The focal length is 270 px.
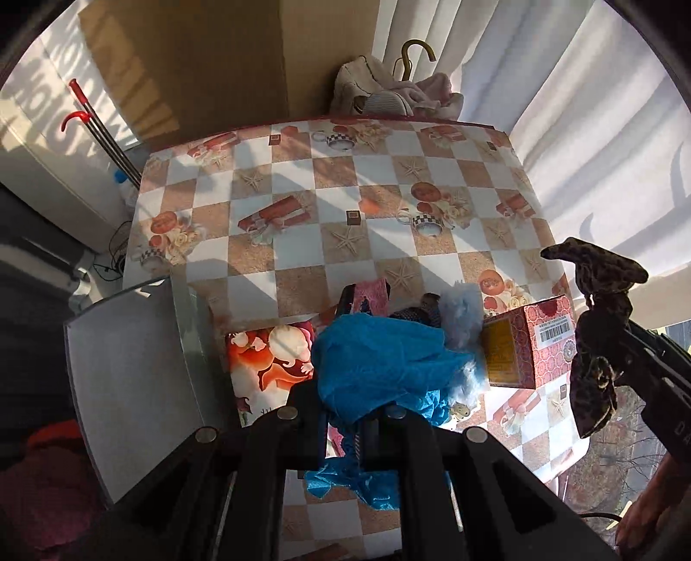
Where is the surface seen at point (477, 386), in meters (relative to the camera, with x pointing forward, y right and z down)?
(0.229, 0.139, 0.092)

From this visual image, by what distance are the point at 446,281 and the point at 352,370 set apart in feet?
1.014

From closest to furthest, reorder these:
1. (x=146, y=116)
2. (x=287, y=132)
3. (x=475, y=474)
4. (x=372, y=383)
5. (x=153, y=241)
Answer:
(x=475, y=474)
(x=372, y=383)
(x=153, y=241)
(x=287, y=132)
(x=146, y=116)

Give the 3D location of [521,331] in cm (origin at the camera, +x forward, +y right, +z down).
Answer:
(19.3, 16.1, 3.2)

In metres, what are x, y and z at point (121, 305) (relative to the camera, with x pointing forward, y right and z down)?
(0.242, -0.264, 0.013)

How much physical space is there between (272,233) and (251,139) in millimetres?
197

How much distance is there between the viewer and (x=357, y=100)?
0.480 m

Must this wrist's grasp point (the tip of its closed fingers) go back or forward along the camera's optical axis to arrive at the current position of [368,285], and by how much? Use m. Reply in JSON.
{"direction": "forward", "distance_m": 0.167}

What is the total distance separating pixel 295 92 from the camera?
1.521 feet

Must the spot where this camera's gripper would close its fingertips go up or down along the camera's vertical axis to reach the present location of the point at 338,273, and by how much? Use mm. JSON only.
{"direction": "up", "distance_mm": 62}

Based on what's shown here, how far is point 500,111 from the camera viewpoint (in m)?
0.416

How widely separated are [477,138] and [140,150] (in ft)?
3.779

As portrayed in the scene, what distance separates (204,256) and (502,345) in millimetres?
381

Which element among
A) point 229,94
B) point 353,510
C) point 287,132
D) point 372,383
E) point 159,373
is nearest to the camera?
point 372,383

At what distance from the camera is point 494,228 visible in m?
0.379

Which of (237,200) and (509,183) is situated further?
(509,183)

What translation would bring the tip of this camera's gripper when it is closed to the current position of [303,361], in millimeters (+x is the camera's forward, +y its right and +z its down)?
(119, -34, 29)

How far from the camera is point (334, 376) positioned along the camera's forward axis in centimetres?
8.1

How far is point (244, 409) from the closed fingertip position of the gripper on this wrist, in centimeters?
15.9

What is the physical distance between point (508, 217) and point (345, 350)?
0.453 metres

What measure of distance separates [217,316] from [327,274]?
153mm

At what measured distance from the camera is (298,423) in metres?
0.075

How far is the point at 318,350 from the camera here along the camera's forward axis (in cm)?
9.0

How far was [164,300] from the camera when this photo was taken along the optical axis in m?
0.279

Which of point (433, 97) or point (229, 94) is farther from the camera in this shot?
point (433, 97)

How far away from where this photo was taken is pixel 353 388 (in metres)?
0.081

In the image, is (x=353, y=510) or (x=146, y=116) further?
(x=146, y=116)
